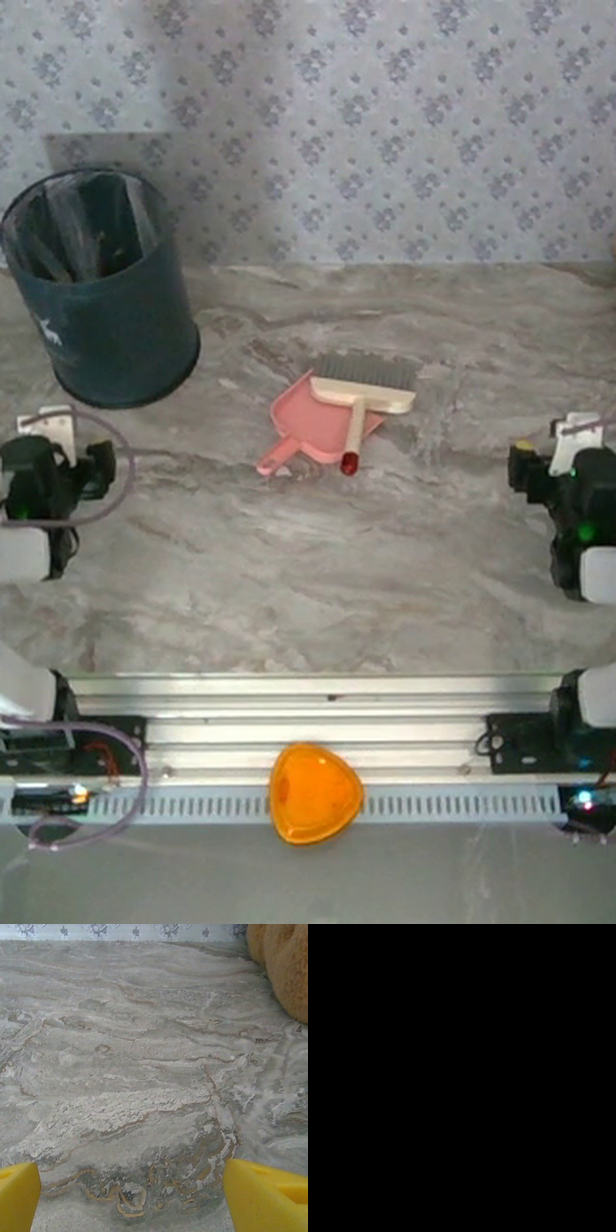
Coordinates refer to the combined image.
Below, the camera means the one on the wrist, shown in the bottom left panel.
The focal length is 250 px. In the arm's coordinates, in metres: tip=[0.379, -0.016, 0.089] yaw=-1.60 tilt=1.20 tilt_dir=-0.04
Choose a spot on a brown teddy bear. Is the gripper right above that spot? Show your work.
Brown teddy bear: pixel (301, 969)
Going straight down, the gripper lands at: (128, 1223)
Error right in the picture ≈ 0.164 m
Error up in the picture ≈ 0.197 m
Picture right, in the arm's axes = (cos(yaw), sin(yaw)) = (cos(-1.60), sin(-1.60)) = (-0.029, -1.000)
Picture up, in the arm's axes = (-sin(yaw), cos(yaw)) = (1.000, -0.029)
Move = error right × picture right + error up × picture up = 0.164 × (-0.029, -1.000) + 0.197 × (1.000, -0.029) = (0.192, -0.170) m
Target = tip + move = (0.379, -0.016) + (0.192, -0.170) = (0.571, -0.186) m
Distance to move = √(0.192² + (-0.170)²) = 0.256 m
Lined up (within 0.02 m)? 0.256 ≥ 0.02, so no
